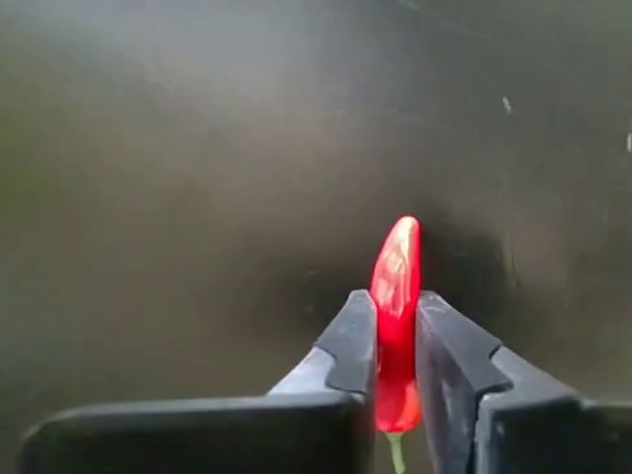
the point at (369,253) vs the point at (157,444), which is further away The point at (369,253) is the more distant one.
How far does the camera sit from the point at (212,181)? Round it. About 13 centimeters.
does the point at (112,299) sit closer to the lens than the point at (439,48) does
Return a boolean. false
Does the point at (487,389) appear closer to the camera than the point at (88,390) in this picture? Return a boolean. true
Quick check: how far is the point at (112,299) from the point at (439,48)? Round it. The distance is about 12 centimeters.
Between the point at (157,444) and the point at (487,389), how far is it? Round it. My estimate is 4 centimeters.
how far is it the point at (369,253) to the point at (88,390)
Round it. Looks like 10 centimeters.
